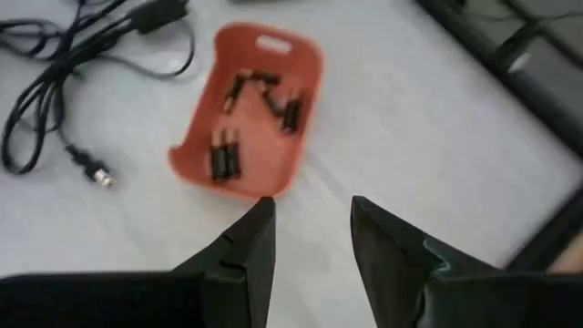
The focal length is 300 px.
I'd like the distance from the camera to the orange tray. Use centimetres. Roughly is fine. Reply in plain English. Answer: The orange tray appears at a camera distance of 31 cm.
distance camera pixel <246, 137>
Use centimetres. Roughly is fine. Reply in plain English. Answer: Pixel <246, 137> sits 30 cm from the camera.
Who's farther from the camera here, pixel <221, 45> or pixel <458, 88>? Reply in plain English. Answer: Comparing pixel <458, 88> and pixel <221, 45>, the more distant object is pixel <458, 88>.
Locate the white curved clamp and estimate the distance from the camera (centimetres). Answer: I can't see the white curved clamp here.
